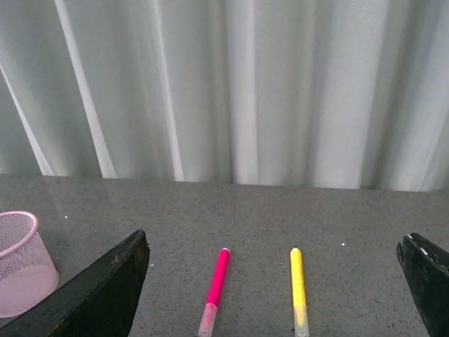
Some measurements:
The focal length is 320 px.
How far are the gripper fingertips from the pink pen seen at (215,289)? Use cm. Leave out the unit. 33.4
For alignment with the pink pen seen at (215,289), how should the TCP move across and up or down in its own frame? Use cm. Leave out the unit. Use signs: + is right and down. (-5.0, 26.4)
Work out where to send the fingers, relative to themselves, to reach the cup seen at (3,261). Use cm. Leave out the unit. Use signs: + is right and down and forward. (-28.4, 19.2, 17.3)
